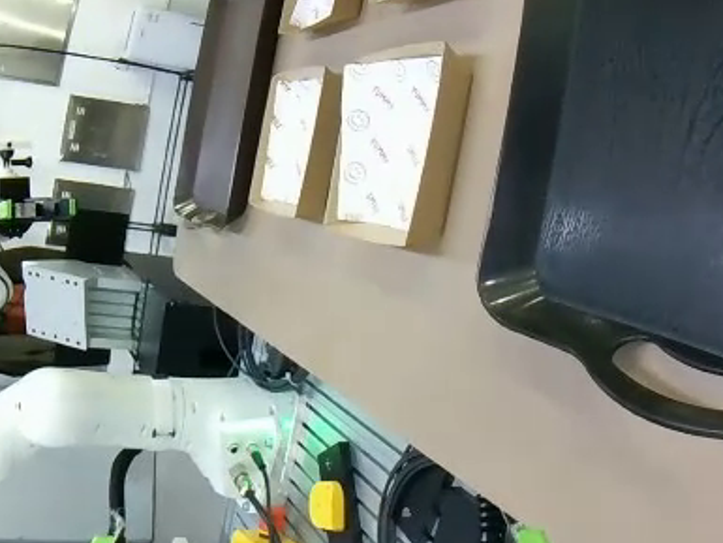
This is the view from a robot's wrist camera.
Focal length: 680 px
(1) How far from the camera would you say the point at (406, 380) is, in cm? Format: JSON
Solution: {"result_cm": 49.1}
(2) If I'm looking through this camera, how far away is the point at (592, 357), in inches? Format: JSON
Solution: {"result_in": 12.2}
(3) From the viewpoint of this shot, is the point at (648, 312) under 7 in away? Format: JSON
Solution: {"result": false}
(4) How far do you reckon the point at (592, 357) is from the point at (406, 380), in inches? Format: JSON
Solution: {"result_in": 7.9}
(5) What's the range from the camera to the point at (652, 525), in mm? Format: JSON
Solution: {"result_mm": 292}
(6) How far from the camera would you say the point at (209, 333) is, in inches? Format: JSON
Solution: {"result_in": 68.2}
